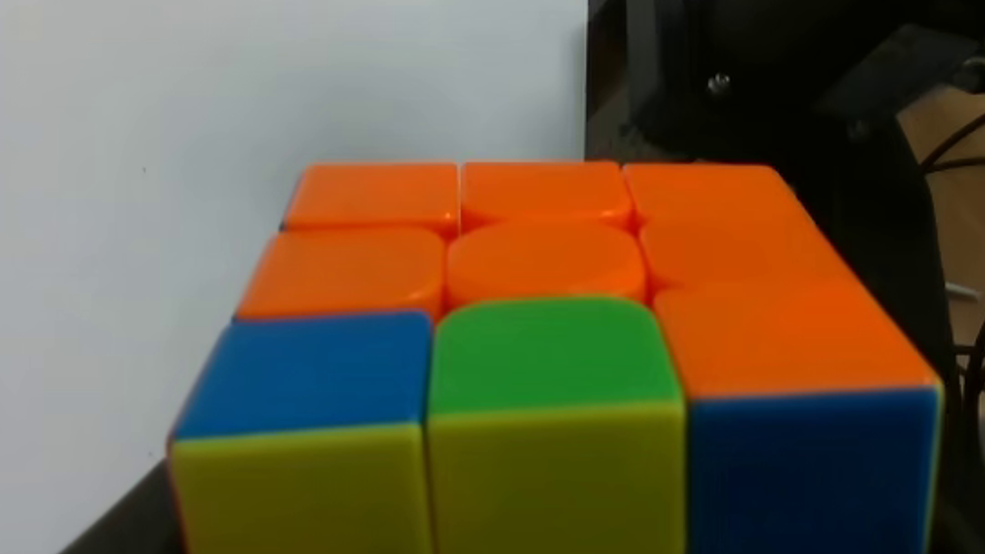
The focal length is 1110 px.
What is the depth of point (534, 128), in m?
0.49
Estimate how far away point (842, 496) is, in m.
0.08
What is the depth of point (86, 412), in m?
0.35
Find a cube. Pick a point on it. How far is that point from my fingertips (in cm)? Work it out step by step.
Where the fingertips would meet: pixel (549, 470), depth ≈ 12.0 cm
Cube: pixel (556, 405), depth ≈ 7.8 cm
Forward = object depth - fingertip depth = 7.8 - 12.0 = -4.2 cm
Right of the fingertips ≈ -0.1 cm
Down from the fingertips ≈ -1.4 cm
Total distance = sqrt(forward^2 + right^2 + down^2) = sqrt((-4.2)^2 + (-0.1)^2 + (-1.4)^2) = 4.4 cm
